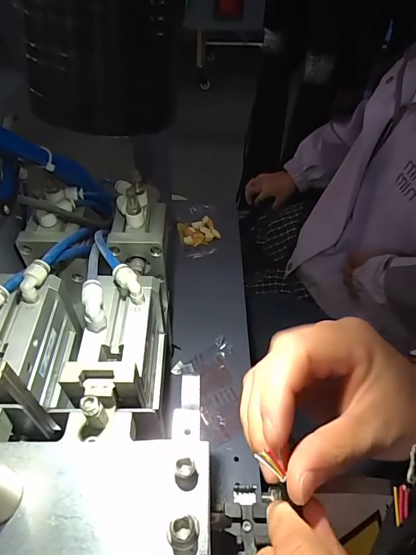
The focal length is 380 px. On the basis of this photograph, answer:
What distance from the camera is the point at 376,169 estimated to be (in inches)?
20.52

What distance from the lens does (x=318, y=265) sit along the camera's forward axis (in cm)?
65.6

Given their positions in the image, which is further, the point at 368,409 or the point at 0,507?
the point at 368,409

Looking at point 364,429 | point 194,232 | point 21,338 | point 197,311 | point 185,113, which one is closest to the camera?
point 364,429

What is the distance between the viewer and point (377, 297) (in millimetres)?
459

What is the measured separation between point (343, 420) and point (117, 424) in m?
0.114

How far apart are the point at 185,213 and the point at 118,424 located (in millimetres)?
396

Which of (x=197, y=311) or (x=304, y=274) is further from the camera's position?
(x=304, y=274)

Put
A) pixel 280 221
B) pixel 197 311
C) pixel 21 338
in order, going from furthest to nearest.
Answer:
pixel 280 221 → pixel 197 311 → pixel 21 338

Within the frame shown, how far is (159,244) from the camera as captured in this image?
0.306m

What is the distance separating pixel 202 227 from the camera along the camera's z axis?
0.545 metres

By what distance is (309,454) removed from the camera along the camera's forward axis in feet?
0.493

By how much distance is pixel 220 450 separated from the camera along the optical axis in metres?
0.349

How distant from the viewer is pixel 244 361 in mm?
417

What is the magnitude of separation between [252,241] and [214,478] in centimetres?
48.6

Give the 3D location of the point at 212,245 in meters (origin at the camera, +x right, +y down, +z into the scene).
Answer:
(0.006, -0.044, 0.529)

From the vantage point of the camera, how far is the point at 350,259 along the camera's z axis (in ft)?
2.040

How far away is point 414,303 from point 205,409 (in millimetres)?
255

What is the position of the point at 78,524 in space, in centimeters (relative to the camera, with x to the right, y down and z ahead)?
(-4.5, 8.6, 13.5)

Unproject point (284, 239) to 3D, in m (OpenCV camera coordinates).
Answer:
(0.146, -0.072, 0.732)

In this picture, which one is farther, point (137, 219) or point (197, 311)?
point (197, 311)

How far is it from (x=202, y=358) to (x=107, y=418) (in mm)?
209

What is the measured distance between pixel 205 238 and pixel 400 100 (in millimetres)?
304
